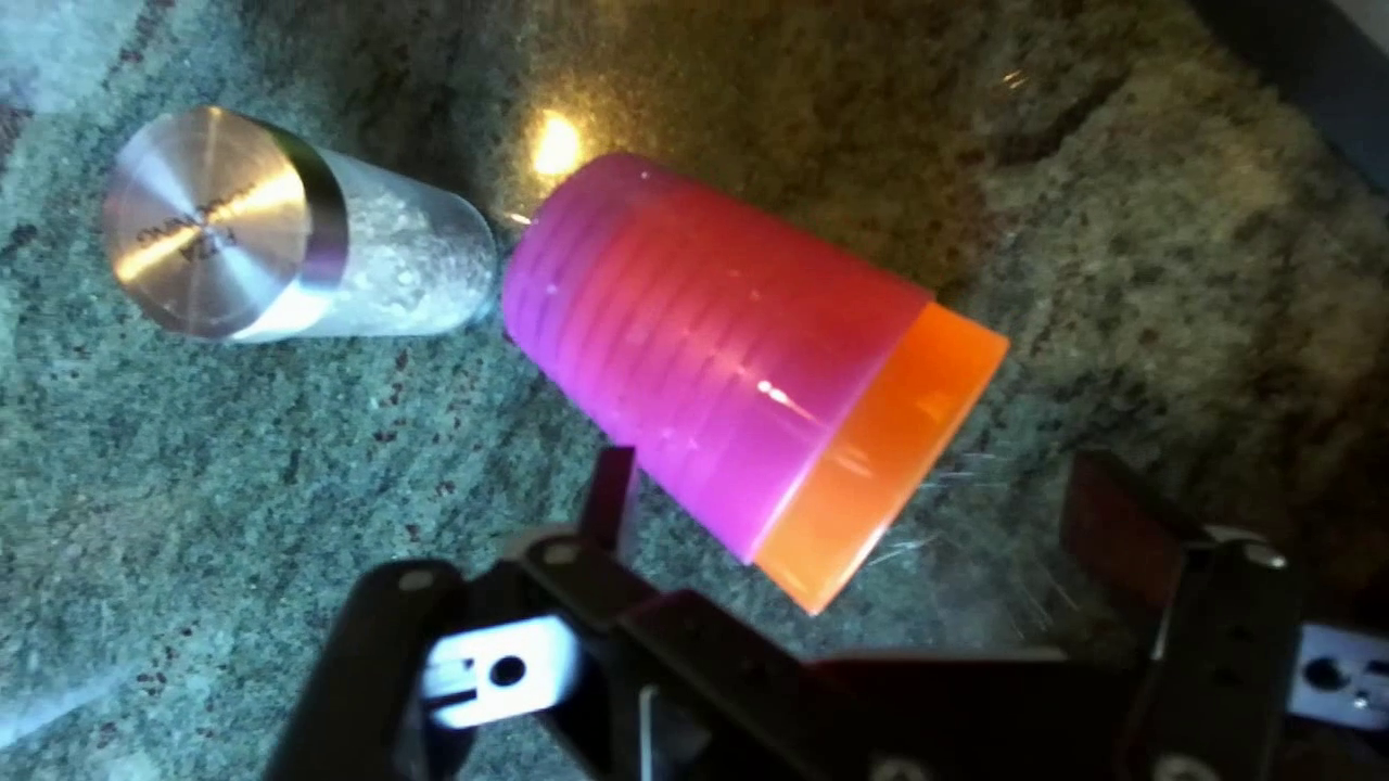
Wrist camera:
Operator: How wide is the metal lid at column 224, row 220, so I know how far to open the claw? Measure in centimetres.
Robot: ~4.5 cm
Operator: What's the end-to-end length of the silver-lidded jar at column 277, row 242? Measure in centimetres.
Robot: ~9.6 cm
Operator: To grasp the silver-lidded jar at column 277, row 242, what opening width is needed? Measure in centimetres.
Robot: ~4.0 cm
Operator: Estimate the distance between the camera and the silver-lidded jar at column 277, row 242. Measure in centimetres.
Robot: ~14.9 cm
